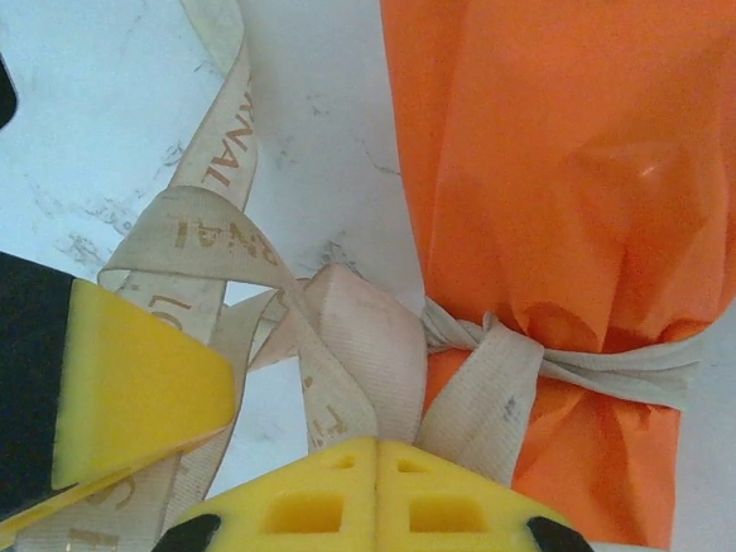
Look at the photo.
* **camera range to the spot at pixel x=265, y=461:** 20.0 centimeters
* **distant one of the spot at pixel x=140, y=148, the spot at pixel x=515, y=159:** the spot at pixel x=140, y=148
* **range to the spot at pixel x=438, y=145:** 10.3 centimeters
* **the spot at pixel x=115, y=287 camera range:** 11.4 centimeters
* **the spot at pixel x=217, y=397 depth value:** 10.3 centimeters
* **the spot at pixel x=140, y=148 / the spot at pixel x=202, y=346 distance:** 14.5 centimeters
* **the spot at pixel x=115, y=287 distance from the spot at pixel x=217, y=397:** 3.7 centimeters
